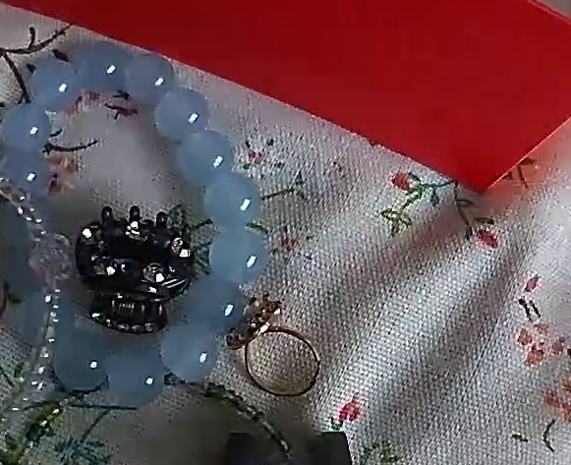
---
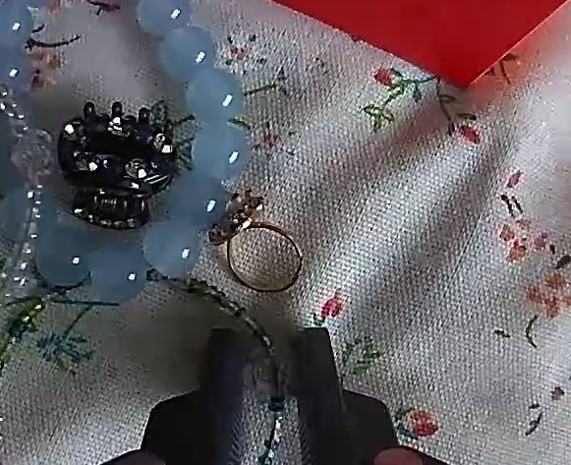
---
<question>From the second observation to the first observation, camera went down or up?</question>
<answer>up</answer>
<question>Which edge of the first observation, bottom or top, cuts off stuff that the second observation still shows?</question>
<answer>bottom</answer>
